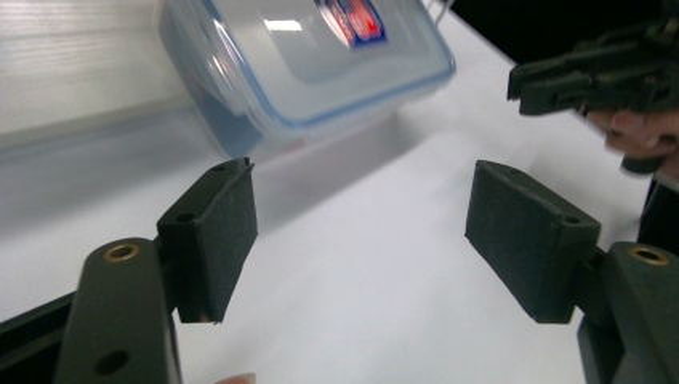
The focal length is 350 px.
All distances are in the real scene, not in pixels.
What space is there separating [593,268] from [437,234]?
179 millimetres

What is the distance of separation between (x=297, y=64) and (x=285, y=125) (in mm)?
36

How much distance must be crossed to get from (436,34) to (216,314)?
261 mm

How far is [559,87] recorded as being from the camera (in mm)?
232

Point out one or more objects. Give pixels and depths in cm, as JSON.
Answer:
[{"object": "container", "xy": [321, 55], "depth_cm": 18.9}]

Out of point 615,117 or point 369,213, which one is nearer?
point 369,213

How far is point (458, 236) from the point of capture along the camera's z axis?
26.0 cm

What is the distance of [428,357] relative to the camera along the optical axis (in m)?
0.189

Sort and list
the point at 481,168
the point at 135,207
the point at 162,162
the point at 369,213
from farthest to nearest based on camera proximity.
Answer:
the point at 369,213
the point at 162,162
the point at 135,207
the point at 481,168

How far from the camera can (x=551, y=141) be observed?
1.470 feet

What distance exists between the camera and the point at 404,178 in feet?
0.904

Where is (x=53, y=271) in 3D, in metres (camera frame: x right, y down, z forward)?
(-0.119, 0.033, 0.143)

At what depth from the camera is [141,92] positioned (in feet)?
0.662

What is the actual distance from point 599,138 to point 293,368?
59.7cm

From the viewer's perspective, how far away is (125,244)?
2.90 inches

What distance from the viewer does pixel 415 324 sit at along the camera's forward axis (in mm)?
198

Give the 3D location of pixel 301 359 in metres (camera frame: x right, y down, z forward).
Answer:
(-0.018, 0.078, 0.162)

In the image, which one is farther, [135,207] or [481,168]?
[135,207]
